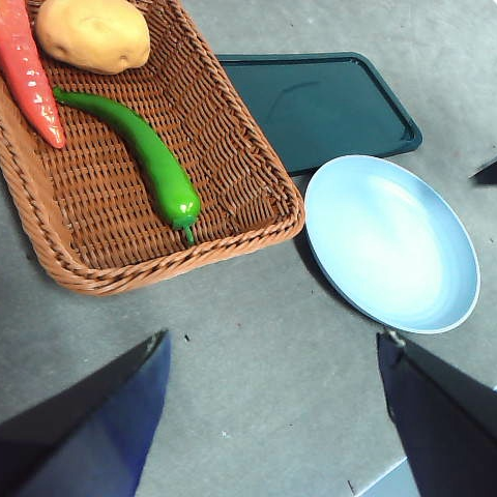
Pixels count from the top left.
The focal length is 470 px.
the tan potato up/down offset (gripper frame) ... up: 9.8 centimeters
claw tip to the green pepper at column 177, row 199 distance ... 24.9 centimeters
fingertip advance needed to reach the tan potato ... 30.9 centimeters
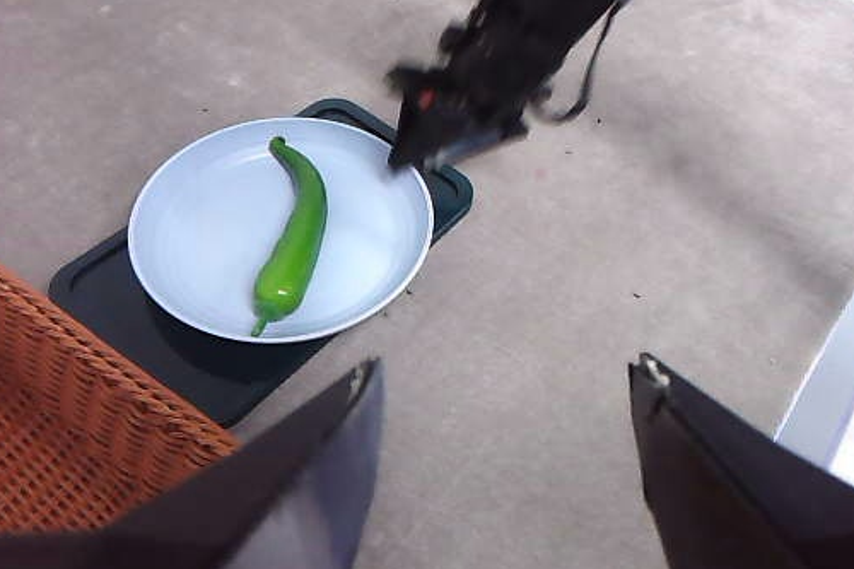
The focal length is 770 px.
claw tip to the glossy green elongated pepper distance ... 40.8 centimeters
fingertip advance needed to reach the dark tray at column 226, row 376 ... 31.4 centimeters
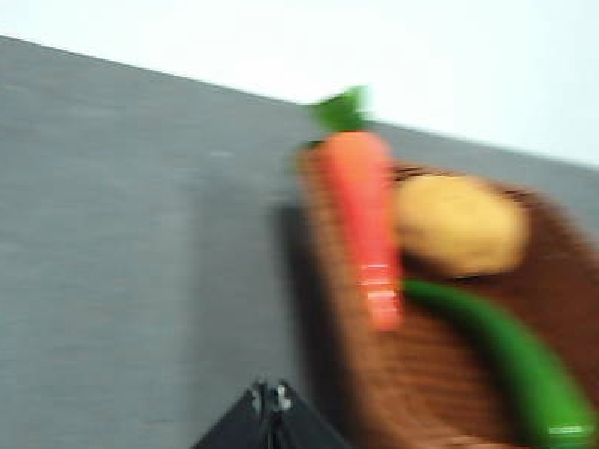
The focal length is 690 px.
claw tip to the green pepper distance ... 23.1 centimeters
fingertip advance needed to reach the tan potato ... 30.5 centimeters
